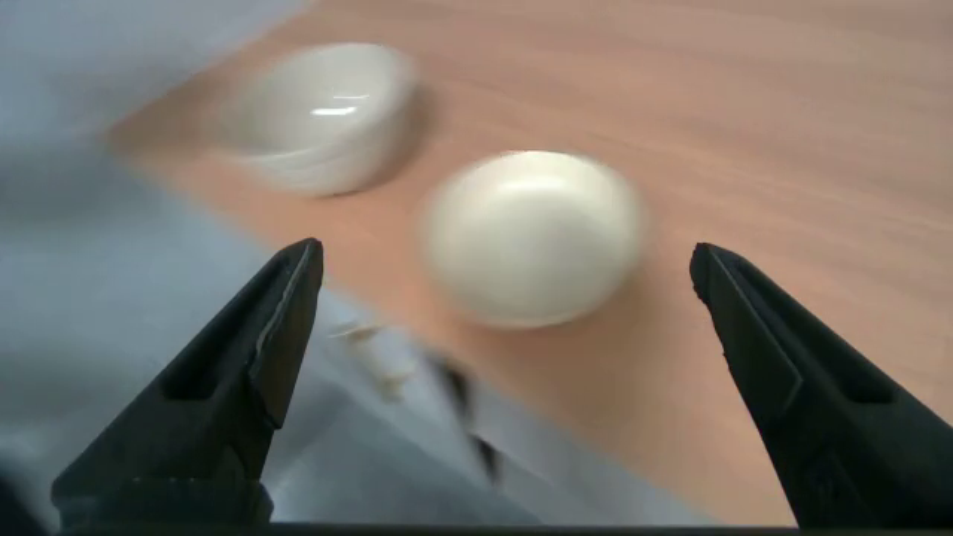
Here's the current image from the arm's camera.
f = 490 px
<question>Work out whether the dish or the bowl is the more distant one.</question>
<answer>the bowl</answer>
<question>Is the dish's width under 340 mm?</question>
<answer>yes</answer>
